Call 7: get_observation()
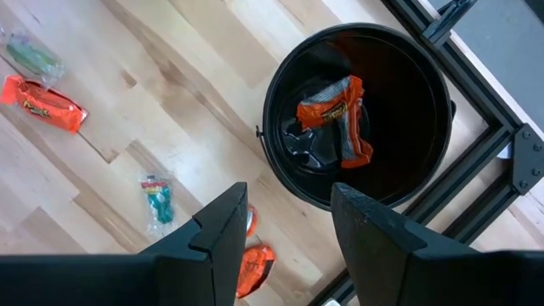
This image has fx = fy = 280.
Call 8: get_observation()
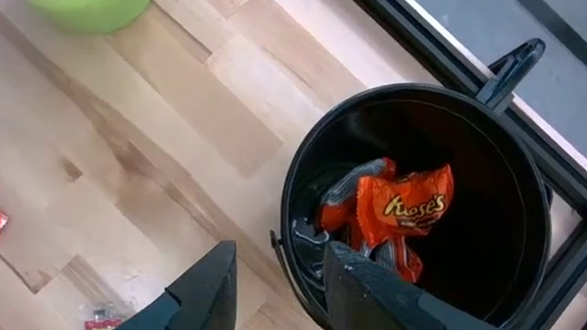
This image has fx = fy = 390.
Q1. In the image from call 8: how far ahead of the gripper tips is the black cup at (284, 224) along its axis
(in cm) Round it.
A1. 8

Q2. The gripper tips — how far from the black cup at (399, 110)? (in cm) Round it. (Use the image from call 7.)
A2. 20

